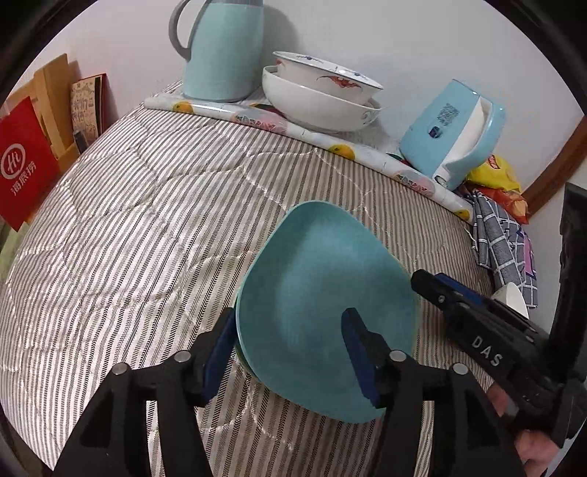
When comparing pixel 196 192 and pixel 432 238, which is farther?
pixel 432 238

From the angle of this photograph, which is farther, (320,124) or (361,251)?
(320,124)

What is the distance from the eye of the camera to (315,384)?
0.127 m

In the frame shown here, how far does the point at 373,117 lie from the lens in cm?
26.6

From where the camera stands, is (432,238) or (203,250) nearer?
(203,250)

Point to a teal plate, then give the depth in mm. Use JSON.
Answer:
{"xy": [323, 293], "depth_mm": 163}

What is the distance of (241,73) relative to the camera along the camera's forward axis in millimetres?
268

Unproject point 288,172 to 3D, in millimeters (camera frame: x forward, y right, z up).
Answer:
(253, -1, 97)

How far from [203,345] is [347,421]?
10.2cm

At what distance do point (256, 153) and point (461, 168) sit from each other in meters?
0.307

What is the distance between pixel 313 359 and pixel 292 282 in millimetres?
56

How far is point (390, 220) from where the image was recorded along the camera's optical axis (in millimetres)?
260

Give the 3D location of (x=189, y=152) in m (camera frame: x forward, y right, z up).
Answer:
(0.232, -0.122, 0.125)

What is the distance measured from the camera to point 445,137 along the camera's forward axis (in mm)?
262

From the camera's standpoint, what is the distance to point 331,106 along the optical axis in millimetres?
231

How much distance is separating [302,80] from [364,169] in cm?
15.4

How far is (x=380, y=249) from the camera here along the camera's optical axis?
0.179 metres

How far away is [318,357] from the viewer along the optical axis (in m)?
0.140
